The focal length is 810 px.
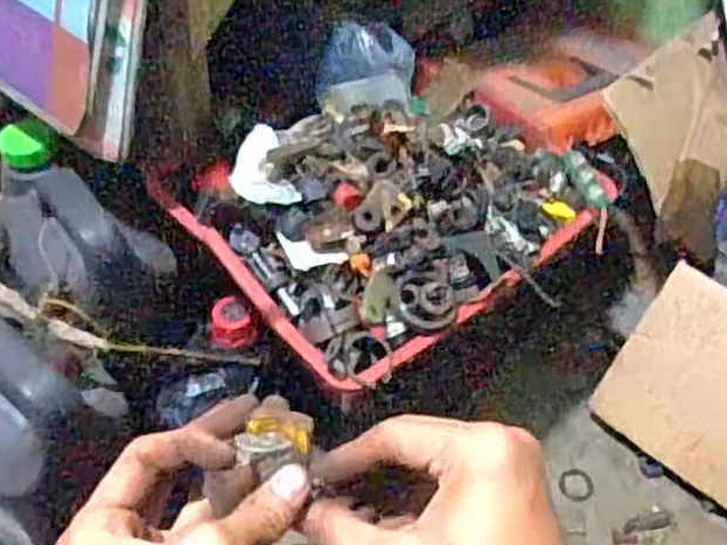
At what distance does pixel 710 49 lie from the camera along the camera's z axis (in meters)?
0.904

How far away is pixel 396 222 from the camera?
0.611m

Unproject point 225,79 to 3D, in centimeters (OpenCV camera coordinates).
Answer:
(-11.8, -16.6, 70.0)

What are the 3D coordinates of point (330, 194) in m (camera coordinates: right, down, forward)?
(-0.025, -0.060, 0.620)

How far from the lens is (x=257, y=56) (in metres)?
0.722

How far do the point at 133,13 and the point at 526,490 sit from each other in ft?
1.338

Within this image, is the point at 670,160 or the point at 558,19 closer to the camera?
the point at 670,160

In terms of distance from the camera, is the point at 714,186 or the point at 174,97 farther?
the point at 714,186

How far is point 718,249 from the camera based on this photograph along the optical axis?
33.63 inches

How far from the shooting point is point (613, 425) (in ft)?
2.849

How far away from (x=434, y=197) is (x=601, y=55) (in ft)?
1.897

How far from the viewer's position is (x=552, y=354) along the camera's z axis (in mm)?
863

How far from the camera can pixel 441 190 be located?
2.094 ft

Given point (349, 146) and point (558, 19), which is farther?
point (558, 19)

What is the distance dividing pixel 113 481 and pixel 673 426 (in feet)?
2.166

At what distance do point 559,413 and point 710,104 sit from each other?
383 mm

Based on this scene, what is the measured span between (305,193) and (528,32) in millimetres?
540

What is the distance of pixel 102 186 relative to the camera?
646 millimetres

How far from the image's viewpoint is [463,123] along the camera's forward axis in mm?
710

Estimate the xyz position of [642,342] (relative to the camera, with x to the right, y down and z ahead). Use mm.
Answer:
(292, 73, 849)

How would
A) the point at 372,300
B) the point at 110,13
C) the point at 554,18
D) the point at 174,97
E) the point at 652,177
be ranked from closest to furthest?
the point at 110,13, the point at 372,300, the point at 174,97, the point at 652,177, the point at 554,18

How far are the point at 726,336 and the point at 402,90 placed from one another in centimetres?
42.2

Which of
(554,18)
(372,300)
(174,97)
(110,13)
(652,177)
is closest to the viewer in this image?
(110,13)
